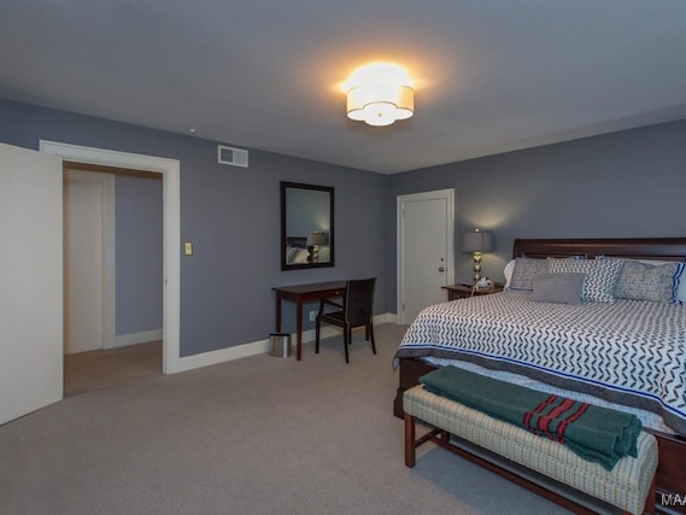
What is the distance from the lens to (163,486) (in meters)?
2.07

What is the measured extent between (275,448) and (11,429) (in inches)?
71.7

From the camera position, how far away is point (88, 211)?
15.2 feet

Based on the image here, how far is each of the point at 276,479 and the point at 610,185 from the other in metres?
3.92

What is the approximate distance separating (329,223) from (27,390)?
135 inches

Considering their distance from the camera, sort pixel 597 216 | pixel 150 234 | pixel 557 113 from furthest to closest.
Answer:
pixel 150 234
pixel 597 216
pixel 557 113

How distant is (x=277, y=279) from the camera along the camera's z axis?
4.63 m

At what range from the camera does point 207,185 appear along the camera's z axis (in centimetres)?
403

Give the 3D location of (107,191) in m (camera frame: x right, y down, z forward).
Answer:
(-2.80, -0.79, 4.68)

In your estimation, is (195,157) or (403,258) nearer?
(195,157)

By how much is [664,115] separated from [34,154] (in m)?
5.04

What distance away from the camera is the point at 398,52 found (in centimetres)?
218

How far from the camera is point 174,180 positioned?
3.80m

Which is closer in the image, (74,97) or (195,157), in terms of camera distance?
(74,97)

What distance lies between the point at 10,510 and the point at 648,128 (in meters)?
5.29

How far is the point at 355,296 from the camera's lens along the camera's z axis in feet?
13.8

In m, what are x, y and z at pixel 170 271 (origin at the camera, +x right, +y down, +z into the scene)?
(-1.68, 0.14, 3.80)

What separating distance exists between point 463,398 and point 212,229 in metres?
3.05

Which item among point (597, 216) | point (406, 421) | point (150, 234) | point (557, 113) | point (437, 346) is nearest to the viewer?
point (406, 421)

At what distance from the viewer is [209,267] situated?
4.06m

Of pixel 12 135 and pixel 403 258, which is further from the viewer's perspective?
pixel 403 258

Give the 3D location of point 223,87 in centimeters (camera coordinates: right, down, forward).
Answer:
(-83, -118, 270)

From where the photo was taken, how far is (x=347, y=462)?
2274mm
